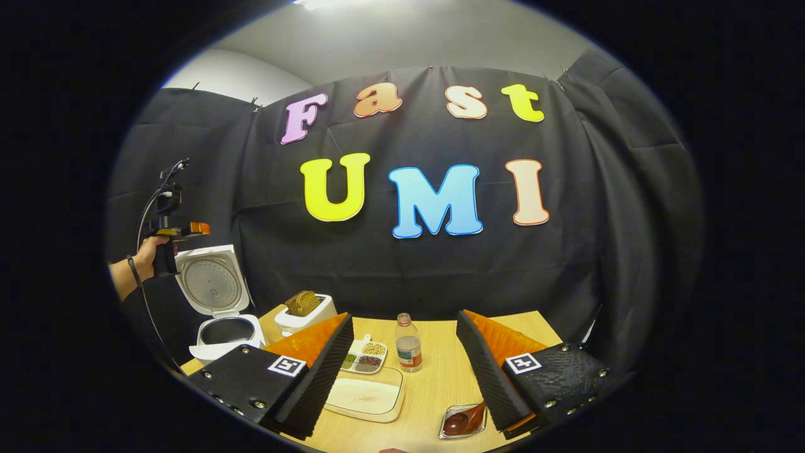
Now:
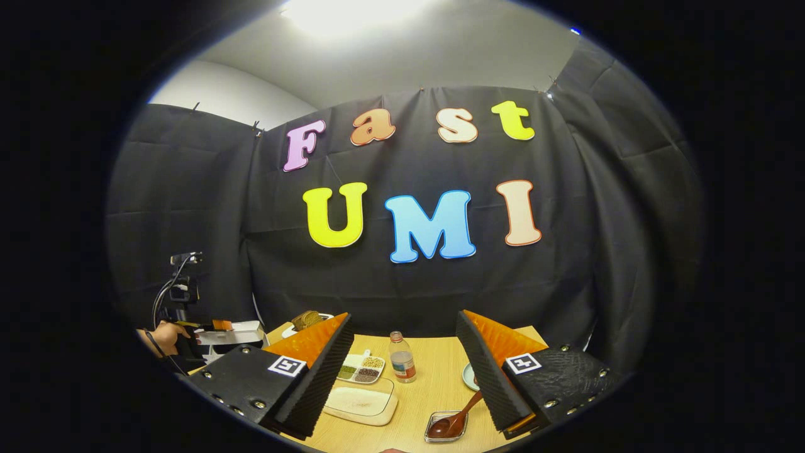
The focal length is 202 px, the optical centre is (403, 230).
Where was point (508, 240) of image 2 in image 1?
[516, 219]
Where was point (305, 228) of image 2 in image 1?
[301, 201]
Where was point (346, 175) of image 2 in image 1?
[347, 146]
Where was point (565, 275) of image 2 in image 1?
[570, 259]
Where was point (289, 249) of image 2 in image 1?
[284, 225]
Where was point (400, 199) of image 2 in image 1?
[405, 171]
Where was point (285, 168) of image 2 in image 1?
[283, 141]
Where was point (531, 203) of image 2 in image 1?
[540, 183]
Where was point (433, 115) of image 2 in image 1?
[442, 91]
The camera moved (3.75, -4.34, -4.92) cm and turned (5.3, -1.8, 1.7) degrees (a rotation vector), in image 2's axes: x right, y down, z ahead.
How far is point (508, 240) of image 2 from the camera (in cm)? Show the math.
In image 1: (516, 219)
Lens distortion: too large to triangulate
Depth ≈ 72.4 cm
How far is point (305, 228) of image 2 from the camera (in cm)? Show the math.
In image 1: (301, 201)
Lens distortion: too large to triangulate
Depth ≈ 87.9 cm
